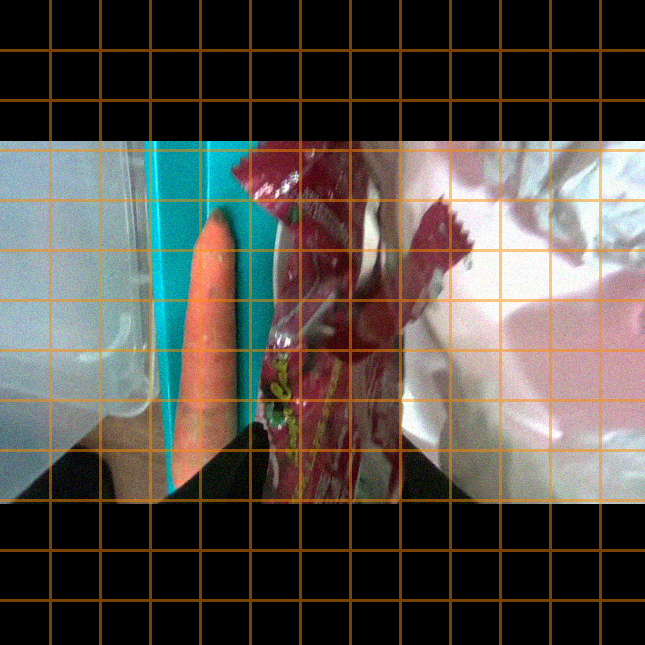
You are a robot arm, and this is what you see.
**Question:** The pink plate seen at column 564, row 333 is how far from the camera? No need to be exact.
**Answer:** 114 millimetres.

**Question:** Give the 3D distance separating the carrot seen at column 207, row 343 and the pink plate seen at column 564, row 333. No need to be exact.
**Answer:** 131 millimetres.

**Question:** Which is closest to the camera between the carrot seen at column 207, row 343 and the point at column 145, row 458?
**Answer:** The carrot seen at column 207, row 343.

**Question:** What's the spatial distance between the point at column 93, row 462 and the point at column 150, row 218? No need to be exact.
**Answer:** 163 millimetres.

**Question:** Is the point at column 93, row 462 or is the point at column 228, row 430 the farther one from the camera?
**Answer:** The point at column 93, row 462.

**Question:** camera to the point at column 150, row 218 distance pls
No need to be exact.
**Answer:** 122 millimetres.

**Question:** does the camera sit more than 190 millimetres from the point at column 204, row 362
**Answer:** No.

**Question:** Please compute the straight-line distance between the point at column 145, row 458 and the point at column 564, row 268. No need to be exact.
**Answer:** 226 millimetres.

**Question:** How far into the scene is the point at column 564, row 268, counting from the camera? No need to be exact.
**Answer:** 105 millimetres.

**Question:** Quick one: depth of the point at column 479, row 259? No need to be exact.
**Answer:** 112 millimetres.

